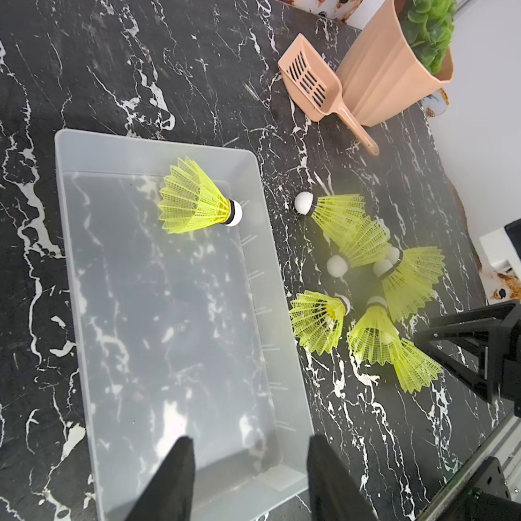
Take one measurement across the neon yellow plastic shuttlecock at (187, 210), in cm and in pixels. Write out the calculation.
Physical span ≈ 5.9 cm
Opposite edges: (168, 231), (214, 184)
Span in pixels = sqrt((214 - 168)^2 + (231 - 184)^2) = 66 px
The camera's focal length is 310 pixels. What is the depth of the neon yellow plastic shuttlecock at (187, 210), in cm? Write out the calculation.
Distance = focal length * physical span / span in pixels = 310 * 5.9 / 66 = 27.7 cm
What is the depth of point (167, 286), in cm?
29.1
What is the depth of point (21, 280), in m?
0.24
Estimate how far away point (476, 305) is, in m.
0.59
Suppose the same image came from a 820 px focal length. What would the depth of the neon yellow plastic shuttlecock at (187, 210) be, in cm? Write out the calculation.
Distance = focal length * physical span / span in pixels = 820 * 5.9 / 66 = 73.3 cm
